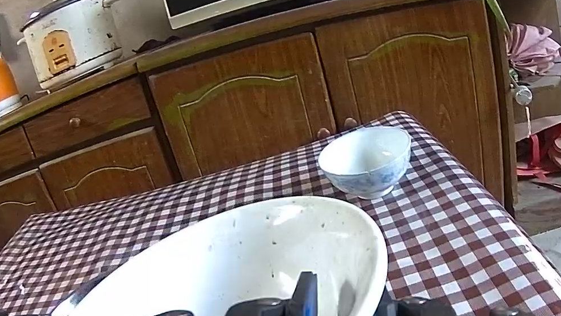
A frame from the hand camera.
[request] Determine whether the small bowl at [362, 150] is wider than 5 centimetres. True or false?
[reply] True
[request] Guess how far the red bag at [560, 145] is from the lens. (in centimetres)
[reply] ~108.1 centimetres
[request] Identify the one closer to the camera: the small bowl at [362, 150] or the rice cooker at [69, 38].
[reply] The small bowl
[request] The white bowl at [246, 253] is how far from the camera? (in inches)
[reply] ~7.5 inches
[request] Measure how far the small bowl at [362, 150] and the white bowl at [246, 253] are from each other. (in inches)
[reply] ~17.4 inches
